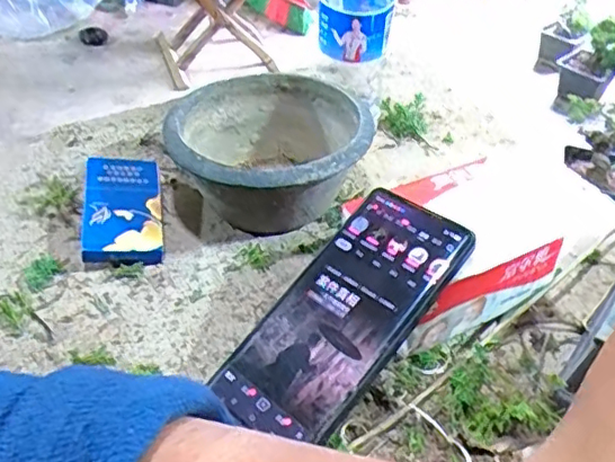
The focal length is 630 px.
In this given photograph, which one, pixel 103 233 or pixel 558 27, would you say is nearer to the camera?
pixel 103 233

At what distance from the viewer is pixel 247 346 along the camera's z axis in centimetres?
37.2

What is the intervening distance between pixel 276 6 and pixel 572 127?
898mm

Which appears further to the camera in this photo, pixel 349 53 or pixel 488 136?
pixel 488 136

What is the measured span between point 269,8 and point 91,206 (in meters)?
1.459

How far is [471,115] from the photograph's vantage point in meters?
0.612

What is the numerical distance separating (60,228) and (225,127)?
0.152 m

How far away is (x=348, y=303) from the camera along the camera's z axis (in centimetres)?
36.4

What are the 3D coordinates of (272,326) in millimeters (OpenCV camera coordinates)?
(-21, 56, 372)

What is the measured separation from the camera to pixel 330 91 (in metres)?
0.496

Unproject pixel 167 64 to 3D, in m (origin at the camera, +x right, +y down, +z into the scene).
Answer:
(-0.355, -0.421, 1.608)

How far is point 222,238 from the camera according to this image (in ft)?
1.581

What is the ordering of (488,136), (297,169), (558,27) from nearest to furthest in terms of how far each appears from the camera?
(297,169)
(488,136)
(558,27)

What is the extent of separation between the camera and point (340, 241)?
0.384 m

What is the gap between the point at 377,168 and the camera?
55.1cm

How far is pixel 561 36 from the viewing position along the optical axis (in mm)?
1803

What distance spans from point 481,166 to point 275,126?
190mm

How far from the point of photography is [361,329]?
13.89 inches

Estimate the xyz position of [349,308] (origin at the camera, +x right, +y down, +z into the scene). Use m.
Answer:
(0.024, 0.044, 0.363)

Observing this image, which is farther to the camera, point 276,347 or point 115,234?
point 115,234

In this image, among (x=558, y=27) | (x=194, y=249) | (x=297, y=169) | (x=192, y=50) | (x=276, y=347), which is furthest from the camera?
(x=558, y=27)

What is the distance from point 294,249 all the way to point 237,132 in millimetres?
118

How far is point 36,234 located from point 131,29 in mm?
1473
